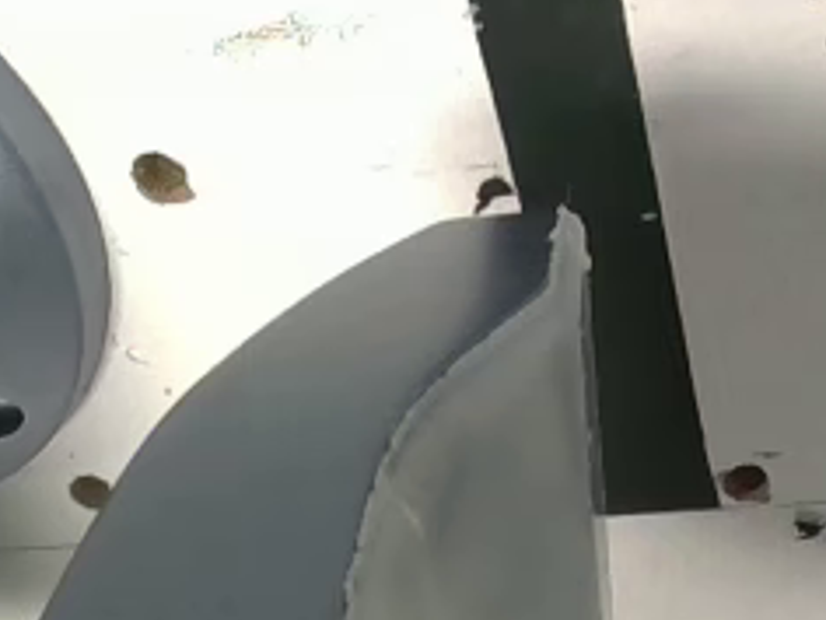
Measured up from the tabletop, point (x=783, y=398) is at 0 mm.
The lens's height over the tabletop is 167 mm.
